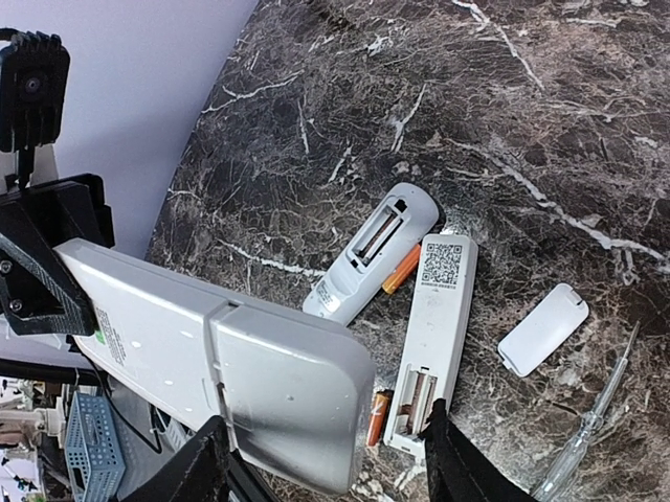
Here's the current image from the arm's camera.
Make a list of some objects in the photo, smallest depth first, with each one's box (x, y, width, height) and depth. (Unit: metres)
- clear screwdriver: [532, 321, 108, 181]; 0.148 m
- white battery cover: [497, 283, 92, 95]; 0.179 m
- orange battery: [367, 390, 26, 57]; 0.242 m
- orange battery: [382, 245, 39, 50]; 0.255 m
- blue plastic basket: [65, 392, 61, 110]; 0.524 m

